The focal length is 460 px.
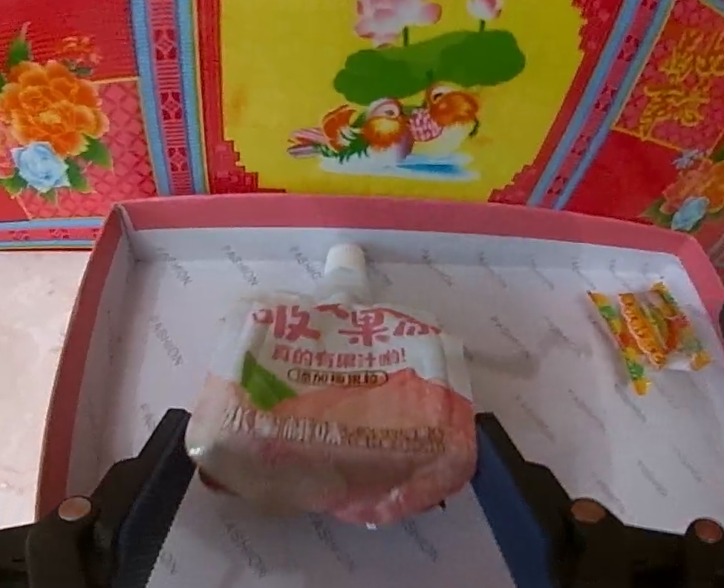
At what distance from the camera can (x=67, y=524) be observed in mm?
60

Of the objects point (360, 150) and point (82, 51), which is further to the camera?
point (360, 150)

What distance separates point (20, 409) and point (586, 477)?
0.632 ft

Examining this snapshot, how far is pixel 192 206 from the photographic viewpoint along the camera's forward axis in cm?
13.7

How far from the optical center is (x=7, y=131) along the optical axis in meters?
0.10

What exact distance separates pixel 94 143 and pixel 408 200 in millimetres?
102

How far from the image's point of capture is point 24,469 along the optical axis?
4.14 inches

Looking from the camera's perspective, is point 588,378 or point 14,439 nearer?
point 14,439

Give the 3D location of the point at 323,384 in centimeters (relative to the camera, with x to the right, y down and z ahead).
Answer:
(-0.9, 2.1, 10.1)

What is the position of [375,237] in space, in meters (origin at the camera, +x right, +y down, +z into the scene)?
(0.005, -0.020, 0.158)

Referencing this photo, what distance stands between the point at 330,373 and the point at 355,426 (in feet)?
0.05

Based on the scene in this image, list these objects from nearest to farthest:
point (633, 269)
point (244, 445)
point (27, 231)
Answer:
point (244, 445)
point (27, 231)
point (633, 269)

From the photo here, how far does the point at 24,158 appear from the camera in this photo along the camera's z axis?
0.370ft

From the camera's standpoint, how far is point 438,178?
14.2 cm

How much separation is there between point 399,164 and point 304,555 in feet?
0.39

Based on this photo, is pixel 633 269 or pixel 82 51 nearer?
pixel 82 51

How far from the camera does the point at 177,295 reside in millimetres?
147

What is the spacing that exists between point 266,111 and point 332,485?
0.10 metres

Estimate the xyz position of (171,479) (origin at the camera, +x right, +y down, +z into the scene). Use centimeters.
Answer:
(-4.1, 4.1, 8.7)

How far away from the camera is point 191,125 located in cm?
11.7

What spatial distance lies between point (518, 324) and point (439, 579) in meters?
0.10

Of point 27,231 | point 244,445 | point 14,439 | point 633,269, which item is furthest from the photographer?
point 633,269

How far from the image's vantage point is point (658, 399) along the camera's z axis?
0.508 feet
